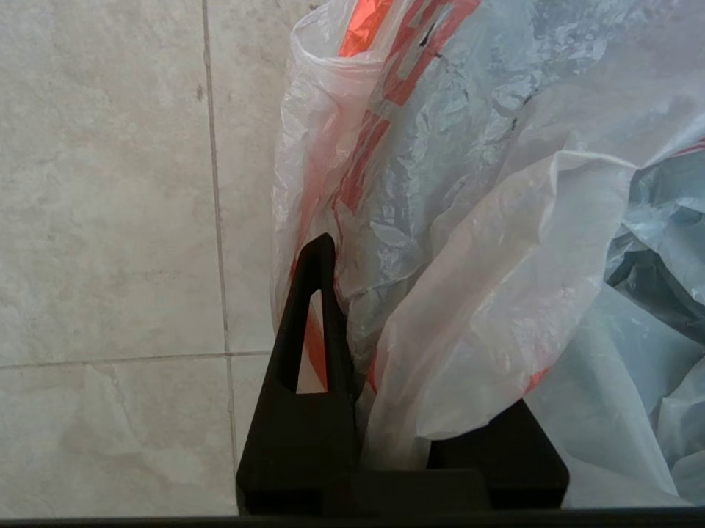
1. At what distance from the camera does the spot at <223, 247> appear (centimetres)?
Its depth is about 35.5 centimetres.
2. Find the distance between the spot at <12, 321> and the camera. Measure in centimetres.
That's 34.3 centimetres.
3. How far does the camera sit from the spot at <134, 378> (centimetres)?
Depth: 36.0 centimetres.
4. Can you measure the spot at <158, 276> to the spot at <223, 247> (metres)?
Roughly 0.054 metres.
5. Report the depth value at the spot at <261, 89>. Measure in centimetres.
I'd say 34.8 centimetres.
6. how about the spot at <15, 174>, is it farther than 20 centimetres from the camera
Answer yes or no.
Yes
